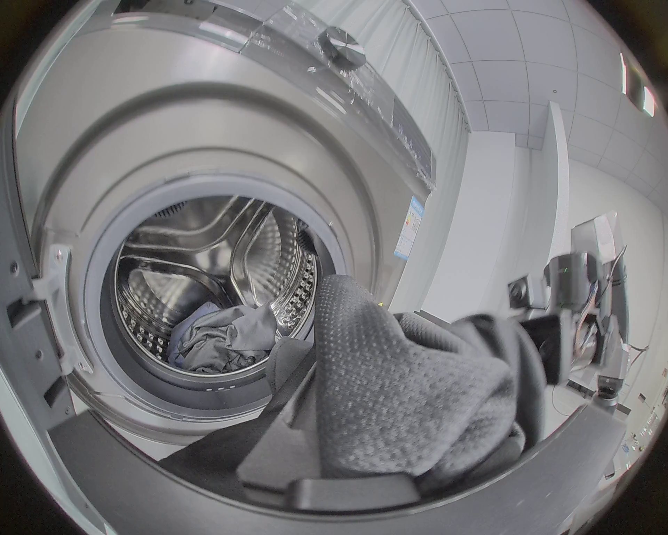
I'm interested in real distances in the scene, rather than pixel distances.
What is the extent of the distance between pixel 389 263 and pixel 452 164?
6.978 feet

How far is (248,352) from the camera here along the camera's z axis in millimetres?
291

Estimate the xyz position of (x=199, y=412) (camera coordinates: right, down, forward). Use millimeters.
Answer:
(-183, 200, 168)

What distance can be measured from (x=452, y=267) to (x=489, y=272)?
46.9cm

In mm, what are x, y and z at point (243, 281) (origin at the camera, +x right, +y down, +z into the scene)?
(-234, 38, 440)

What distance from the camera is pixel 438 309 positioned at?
2.110 meters

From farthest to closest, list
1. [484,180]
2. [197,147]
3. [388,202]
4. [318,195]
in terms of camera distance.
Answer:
[484,180] → [388,202] → [318,195] → [197,147]

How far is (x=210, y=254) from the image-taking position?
0.360 meters

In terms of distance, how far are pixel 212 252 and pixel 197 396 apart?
11.49 inches

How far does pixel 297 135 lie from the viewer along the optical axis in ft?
0.486

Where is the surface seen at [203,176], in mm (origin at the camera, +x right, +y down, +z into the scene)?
(-101, -70, 113)

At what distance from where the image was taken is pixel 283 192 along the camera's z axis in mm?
159

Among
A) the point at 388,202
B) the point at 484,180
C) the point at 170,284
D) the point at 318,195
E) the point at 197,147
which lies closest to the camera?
the point at 197,147

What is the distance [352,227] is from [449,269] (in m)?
2.323

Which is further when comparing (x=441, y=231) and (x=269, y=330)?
(x=441, y=231)

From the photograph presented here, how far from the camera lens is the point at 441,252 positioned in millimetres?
2122

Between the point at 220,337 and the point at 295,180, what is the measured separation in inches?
11.33

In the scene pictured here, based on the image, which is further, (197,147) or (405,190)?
(405,190)

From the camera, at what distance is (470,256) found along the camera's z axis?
1886 mm

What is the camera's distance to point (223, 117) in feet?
0.346

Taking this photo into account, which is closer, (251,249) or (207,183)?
(207,183)

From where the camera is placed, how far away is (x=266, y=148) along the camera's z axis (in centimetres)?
13.9

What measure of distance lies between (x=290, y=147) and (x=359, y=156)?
8.6 centimetres
